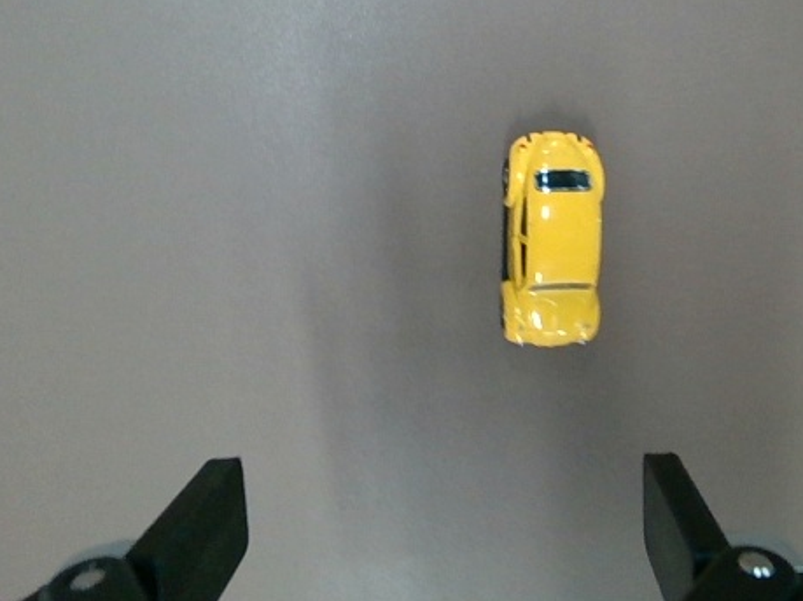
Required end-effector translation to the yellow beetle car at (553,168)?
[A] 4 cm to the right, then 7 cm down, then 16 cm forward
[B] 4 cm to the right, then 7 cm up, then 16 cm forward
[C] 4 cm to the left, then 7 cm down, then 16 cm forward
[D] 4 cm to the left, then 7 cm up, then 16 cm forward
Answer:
B
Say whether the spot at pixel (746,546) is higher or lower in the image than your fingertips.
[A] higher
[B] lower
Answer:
B
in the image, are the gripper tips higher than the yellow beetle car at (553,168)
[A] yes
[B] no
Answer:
B
